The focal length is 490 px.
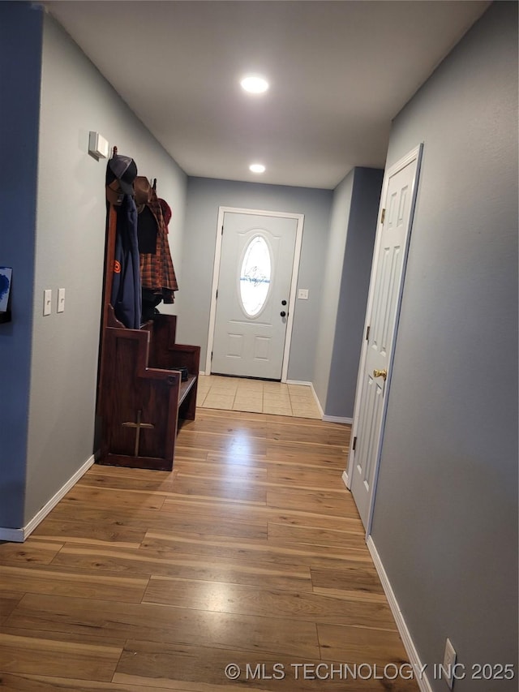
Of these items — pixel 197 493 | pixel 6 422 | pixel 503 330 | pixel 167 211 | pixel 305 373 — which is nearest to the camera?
pixel 503 330

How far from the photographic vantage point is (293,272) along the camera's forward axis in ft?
19.3

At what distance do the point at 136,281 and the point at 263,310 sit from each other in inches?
116

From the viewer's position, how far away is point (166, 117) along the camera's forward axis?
3.39 meters

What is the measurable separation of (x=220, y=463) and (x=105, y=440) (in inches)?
31.4

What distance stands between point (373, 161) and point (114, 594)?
364cm

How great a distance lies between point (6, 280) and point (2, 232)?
209 millimetres

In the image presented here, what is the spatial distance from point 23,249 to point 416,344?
176 cm

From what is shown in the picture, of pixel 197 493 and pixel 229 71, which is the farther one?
pixel 197 493

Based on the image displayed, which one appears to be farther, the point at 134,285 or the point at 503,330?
the point at 134,285

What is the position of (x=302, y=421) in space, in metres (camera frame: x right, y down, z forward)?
(0.40, 0.72, 4.62)

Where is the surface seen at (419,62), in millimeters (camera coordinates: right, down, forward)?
(711, -1256, 2160)

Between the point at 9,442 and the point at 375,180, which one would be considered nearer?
the point at 9,442

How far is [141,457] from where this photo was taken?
10.7ft

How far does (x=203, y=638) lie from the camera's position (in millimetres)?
1813

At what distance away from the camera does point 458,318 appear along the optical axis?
5.49 feet

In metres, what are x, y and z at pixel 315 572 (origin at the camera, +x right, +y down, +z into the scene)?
(0.27, 1.07, 2.29)

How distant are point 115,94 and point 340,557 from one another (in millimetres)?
2922

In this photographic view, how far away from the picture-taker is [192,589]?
82.2 inches

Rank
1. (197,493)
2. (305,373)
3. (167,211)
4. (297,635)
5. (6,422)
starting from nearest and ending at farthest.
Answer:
1. (297,635)
2. (6,422)
3. (197,493)
4. (167,211)
5. (305,373)

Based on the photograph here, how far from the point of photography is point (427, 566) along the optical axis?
68.6 inches

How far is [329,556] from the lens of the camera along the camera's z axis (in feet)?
8.02

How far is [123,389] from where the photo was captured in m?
3.20
